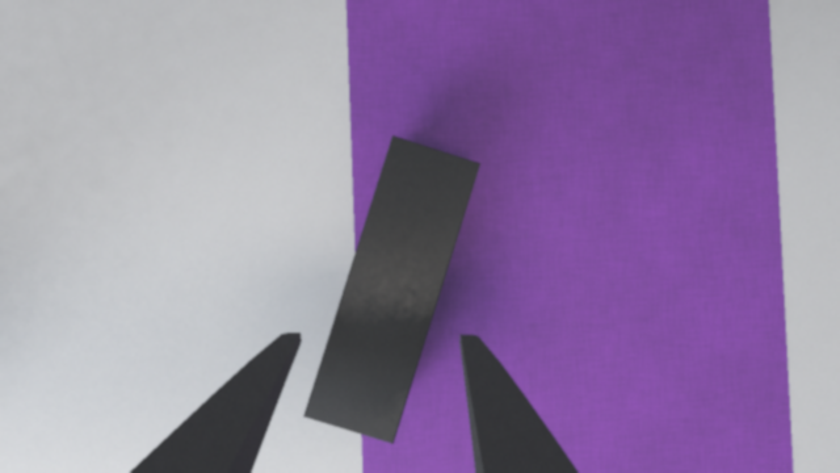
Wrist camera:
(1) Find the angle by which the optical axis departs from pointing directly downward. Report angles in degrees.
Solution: 2
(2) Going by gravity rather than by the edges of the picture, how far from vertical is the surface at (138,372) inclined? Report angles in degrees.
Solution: 90
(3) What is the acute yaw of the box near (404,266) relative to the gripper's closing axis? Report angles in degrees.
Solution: 73
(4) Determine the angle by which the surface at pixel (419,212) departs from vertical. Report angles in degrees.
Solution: 90
